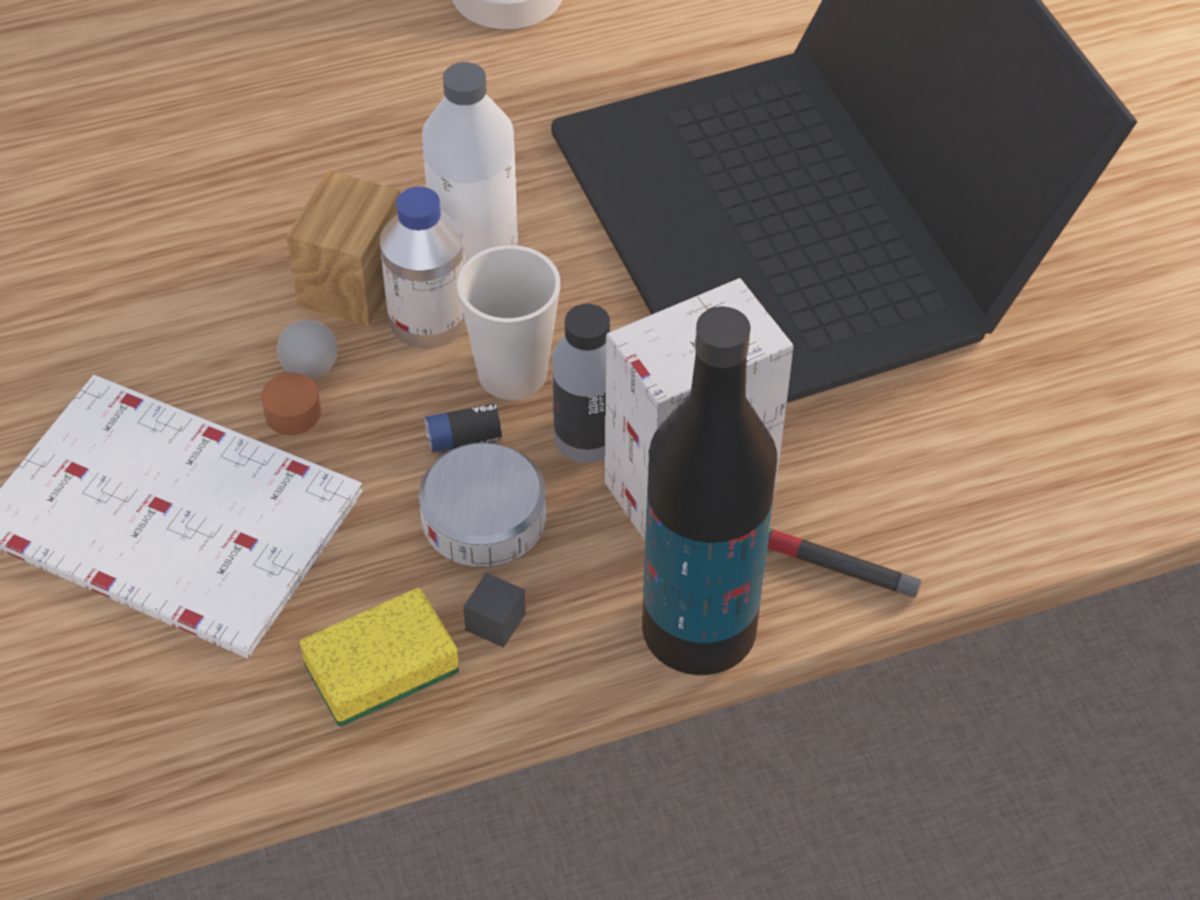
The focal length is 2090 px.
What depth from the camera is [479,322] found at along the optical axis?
1.422 m

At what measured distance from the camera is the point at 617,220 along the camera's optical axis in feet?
5.204

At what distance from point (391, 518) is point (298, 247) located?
21.4cm

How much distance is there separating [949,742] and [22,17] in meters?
1.168

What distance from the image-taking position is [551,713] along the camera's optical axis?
1338 millimetres

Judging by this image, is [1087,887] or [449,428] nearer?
[449,428]

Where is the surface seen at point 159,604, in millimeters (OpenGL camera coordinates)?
(-290, -102, -1376)

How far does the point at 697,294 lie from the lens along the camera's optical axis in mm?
1541

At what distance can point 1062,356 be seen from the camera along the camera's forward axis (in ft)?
4.994

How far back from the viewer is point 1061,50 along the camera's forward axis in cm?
144.6

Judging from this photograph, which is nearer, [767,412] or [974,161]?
[767,412]

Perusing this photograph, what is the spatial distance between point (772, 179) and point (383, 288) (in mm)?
314

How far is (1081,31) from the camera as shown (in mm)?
1737

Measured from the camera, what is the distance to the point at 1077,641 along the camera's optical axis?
227.0 cm

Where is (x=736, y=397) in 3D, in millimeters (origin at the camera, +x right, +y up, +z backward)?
(76, 29, -1170)

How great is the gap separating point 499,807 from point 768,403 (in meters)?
0.908
